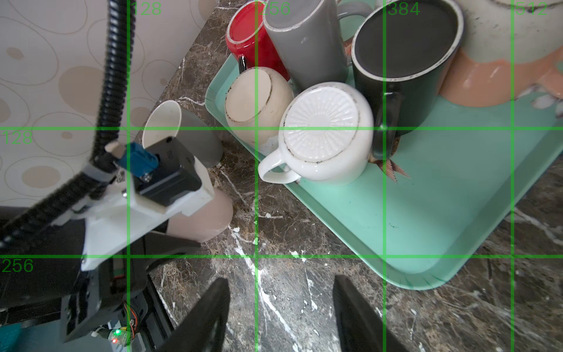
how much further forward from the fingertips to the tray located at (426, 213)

About 103 mm.

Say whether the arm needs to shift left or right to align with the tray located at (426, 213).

right

